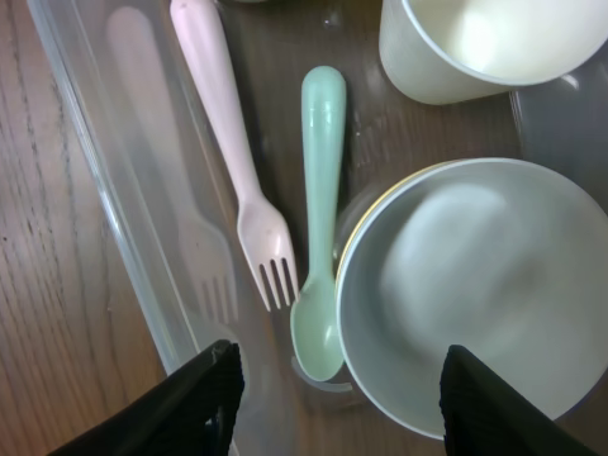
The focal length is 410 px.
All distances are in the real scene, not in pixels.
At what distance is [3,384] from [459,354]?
259 mm

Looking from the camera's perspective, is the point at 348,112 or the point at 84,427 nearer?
the point at 348,112

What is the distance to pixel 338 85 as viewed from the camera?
20.8cm

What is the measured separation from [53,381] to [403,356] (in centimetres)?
19.4

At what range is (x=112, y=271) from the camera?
23.0 cm

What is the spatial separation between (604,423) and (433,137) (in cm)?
21.0

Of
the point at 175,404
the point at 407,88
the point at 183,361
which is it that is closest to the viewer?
the point at 175,404

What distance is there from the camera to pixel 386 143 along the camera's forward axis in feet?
0.708

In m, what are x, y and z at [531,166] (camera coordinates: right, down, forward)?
(0.087, -0.023, 0.150)

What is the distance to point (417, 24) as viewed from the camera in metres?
0.124

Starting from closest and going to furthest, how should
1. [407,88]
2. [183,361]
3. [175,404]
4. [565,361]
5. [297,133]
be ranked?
[175,404]
[565,361]
[407,88]
[297,133]
[183,361]

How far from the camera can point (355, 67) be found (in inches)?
8.30

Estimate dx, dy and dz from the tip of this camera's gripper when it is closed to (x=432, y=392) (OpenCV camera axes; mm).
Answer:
(52, 41, 91)

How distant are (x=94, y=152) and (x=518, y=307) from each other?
0.732ft

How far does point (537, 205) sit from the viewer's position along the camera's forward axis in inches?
6.48

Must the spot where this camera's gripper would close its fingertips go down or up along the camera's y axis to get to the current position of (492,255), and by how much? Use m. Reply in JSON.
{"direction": "up", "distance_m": 0.022}

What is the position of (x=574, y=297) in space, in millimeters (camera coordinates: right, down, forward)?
(114, 29, 163)

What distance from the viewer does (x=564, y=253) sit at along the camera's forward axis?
16.4 centimetres

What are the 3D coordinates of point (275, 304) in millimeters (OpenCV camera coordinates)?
(-15, 42, 230)

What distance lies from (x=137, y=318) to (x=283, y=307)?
0.263ft

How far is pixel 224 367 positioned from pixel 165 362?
158mm

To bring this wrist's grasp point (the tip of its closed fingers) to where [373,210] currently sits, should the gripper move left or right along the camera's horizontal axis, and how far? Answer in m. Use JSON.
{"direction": "right", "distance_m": 0.020}

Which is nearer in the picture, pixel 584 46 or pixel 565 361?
pixel 584 46

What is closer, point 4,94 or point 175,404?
point 175,404

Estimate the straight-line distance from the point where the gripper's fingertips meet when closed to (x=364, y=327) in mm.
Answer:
96

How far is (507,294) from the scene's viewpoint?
18.4 centimetres

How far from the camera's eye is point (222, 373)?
0.309ft
